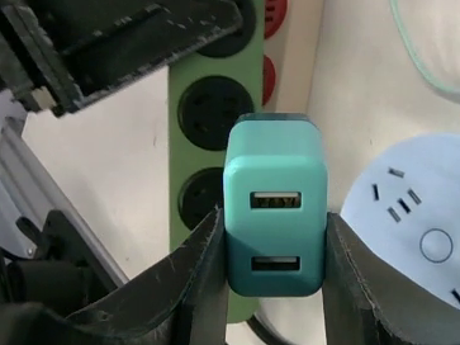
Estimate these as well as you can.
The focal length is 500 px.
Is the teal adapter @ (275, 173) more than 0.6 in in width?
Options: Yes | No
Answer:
Yes
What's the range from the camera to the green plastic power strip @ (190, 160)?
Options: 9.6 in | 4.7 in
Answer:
9.6 in
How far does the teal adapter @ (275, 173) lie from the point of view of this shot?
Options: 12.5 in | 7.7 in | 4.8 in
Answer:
4.8 in
